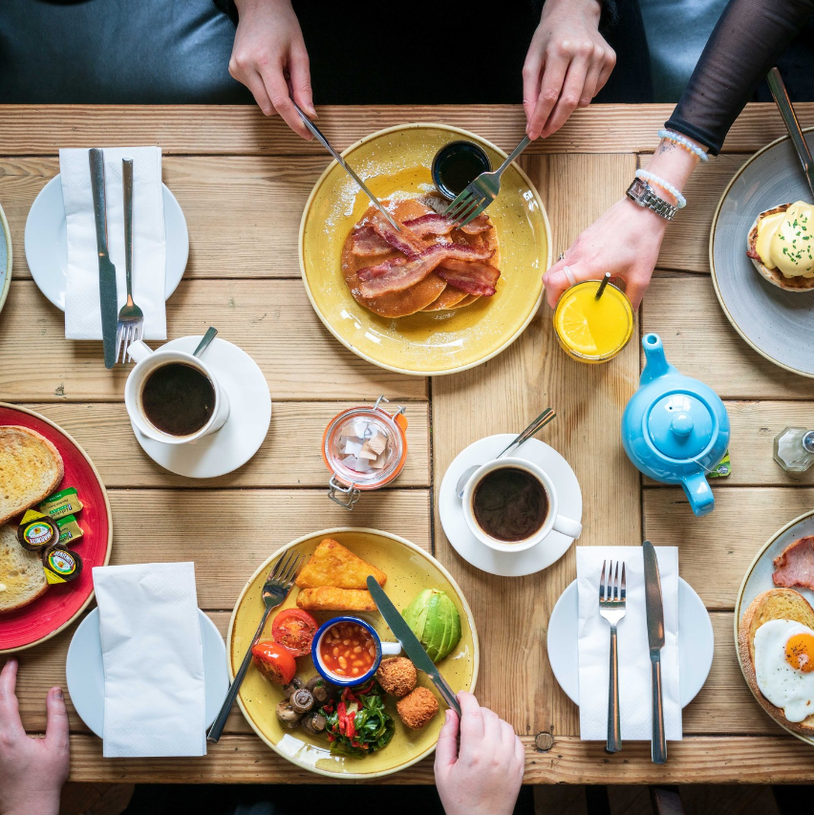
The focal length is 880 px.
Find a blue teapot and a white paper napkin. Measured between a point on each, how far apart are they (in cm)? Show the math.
Blue teapot: at (675, 427), depth ≈ 83.1 cm
White paper napkin: at (151, 660), depth ≈ 91.5 cm
Difference across the image ≈ 57.6 cm
Depth difference = 91.5 − 83.1 = 8.4 cm
Distance = √(difference across the image² + depth difference²) = √(57.6² + 8.4²) = 58.2 cm
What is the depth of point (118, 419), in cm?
94.6
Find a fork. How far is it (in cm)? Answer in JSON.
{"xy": [129, 308], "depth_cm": 92.7}
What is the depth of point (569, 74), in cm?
88.8
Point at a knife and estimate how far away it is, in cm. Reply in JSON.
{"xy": [655, 648], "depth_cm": 89.7}
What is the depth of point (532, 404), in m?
0.939
